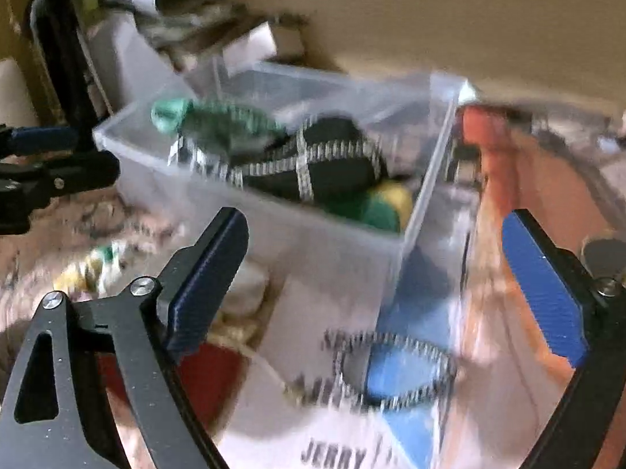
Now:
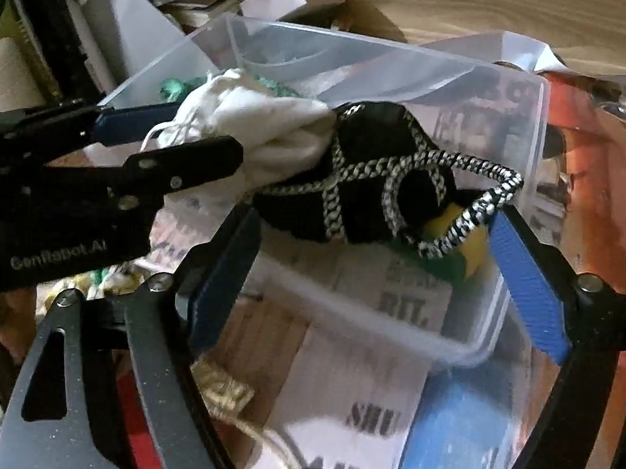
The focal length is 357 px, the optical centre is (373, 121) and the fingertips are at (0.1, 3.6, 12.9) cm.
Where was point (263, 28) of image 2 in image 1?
[240, 71]
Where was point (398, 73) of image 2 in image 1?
[348, 105]
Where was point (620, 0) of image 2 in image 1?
[526, 39]
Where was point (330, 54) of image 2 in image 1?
[294, 91]
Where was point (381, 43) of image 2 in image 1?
[334, 82]
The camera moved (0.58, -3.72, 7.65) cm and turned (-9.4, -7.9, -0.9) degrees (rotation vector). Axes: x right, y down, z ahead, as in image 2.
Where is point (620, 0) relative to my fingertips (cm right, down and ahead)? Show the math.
In image 1: (526, 39)
Lens distortion: too large to triangulate
Estimated depth ≈ 23.3 cm
Right of the camera ≈ 20.7 cm
Down from the camera ≈ -10.2 cm
Offset = (right, down, depth) - fingertips = (20.7, -10.2, 23.3) - (0.1, 3.6, 12.9) = (20.6, -13.8, 10.4) cm
Between the fingers? no
